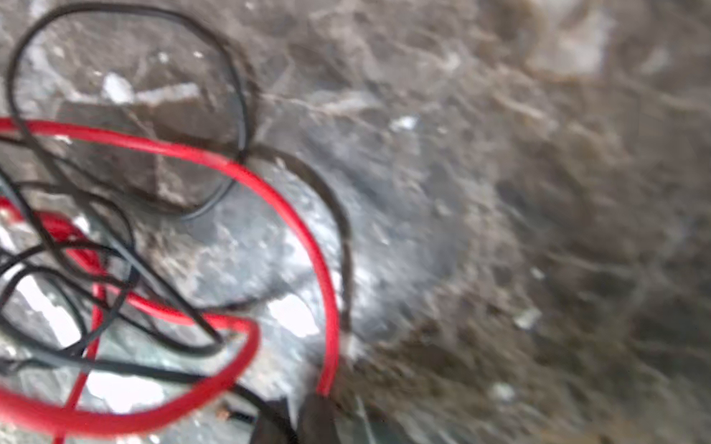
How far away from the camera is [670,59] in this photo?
7.2 centimetres

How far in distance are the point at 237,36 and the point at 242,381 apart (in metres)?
0.07

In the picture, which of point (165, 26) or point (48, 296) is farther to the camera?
point (48, 296)

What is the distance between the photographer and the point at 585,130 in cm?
7.7

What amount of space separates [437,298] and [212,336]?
0.05 meters

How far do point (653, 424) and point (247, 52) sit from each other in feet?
0.30

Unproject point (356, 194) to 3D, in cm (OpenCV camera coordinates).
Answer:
(0.0, -0.5, 9.2)

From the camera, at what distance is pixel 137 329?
0.384ft

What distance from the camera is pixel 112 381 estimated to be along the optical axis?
0.419 ft

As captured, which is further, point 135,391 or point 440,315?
point 135,391

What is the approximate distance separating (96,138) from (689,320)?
0.385 feet

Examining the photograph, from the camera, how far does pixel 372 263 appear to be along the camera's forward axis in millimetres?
94

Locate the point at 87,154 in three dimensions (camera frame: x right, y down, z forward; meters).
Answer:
(-0.068, -0.016, 0.113)

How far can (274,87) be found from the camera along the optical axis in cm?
9.2

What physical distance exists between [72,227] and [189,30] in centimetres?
6.0

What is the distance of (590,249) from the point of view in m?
0.08

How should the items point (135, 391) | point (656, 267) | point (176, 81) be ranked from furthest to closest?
point (135, 391), point (176, 81), point (656, 267)

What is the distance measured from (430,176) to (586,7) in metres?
0.03

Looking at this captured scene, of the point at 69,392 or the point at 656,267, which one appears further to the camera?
the point at 69,392

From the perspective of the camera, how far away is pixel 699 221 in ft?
0.25

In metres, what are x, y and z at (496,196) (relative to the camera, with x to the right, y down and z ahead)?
(0.023, -0.005, 0.084)

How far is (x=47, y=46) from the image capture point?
110 millimetres

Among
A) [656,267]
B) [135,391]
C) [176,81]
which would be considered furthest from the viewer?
[135,391]
